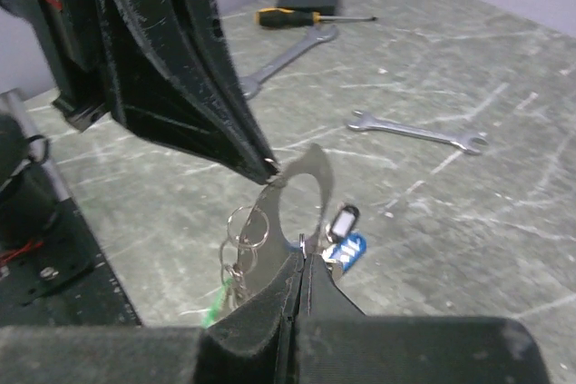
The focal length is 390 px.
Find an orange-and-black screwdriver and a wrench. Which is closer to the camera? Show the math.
Orange-and-black screwdriver: at (271, 17), depth ≈ 64.6 cm
Wrench: at (463, 142), depth ≈ 47.0 cm
Depths: 47.0 < 64.6
Closer to the camera: wrench
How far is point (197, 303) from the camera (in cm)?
36.9
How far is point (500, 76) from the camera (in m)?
0.548
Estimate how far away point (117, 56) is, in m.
0.164
